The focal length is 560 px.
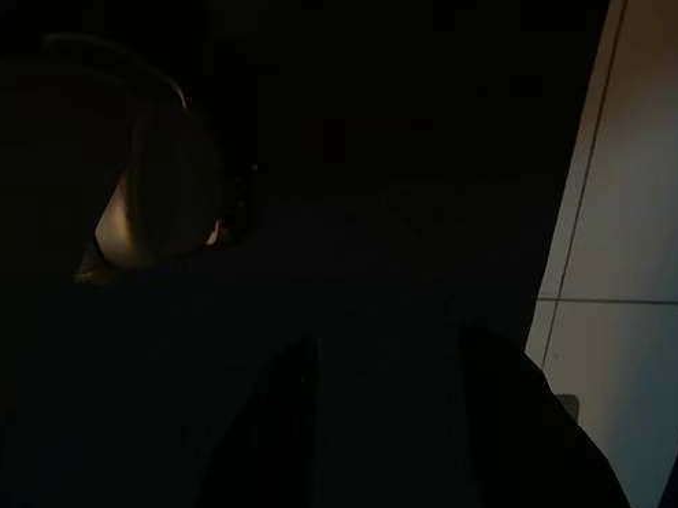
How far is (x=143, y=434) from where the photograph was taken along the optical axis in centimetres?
50.4

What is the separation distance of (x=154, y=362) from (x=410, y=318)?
227 millimetres

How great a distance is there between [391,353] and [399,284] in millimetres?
67

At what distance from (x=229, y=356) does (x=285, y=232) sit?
125 mm

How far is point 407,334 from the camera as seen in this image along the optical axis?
0.49 metres

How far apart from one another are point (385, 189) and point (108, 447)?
1.119ft

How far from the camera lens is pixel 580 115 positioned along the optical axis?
0.46 metres

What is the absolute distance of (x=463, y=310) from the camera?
19.05 inches

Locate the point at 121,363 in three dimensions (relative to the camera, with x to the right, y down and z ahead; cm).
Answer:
(-19.0, 9.5, 48.3)

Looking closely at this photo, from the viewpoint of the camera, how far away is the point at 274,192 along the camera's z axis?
443mm

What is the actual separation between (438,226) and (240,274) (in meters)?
0.17

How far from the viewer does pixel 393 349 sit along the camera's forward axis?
494mm

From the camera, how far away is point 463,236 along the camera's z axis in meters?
0.47

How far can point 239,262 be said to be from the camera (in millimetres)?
462

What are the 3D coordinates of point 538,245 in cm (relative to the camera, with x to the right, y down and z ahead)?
(17.6, -0.7, 48.7)

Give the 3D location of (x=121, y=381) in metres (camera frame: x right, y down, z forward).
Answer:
(-0.192, 0.112, 0.487)

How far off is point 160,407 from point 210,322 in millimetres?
94

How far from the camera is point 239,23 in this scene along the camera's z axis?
40.5cm
